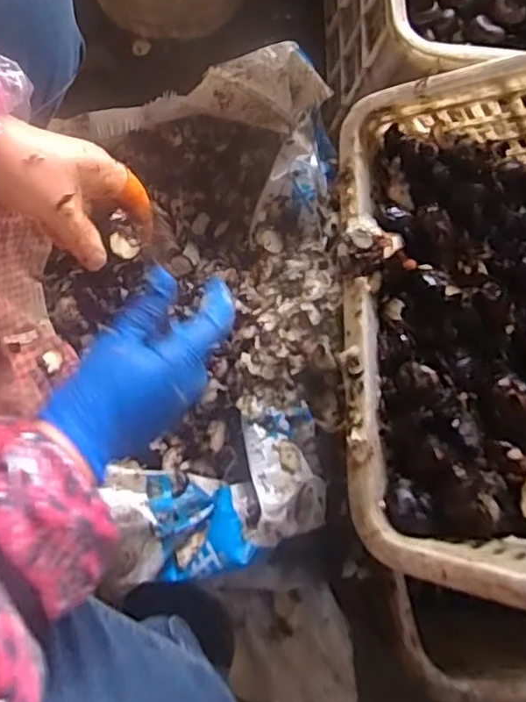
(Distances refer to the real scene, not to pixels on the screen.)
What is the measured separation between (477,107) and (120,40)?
60.9 cm

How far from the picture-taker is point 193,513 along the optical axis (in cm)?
64.2

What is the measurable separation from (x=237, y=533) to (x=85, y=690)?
0.245 m

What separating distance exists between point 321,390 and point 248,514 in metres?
0.144

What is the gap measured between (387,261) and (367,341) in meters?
0.065

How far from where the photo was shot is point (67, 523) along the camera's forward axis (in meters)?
0.346

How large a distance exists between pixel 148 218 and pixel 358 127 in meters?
0.228

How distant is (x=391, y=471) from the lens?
53.7 cm

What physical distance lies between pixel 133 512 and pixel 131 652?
0.212 meters

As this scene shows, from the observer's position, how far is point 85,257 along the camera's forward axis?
1.287 ft

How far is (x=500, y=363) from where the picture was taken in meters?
0.569

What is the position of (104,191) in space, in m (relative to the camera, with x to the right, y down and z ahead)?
(-0.107, -0.109, 0.390)

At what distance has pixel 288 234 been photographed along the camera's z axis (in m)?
0.715

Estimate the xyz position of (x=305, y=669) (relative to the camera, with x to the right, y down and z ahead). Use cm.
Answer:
(2.7, 27.2, 71.6)

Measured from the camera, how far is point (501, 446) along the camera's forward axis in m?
0.547

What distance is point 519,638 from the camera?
0.791 metres

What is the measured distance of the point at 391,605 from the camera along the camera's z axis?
0.557 m

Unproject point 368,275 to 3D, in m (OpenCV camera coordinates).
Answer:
(0.082, -0.070, 0.518)
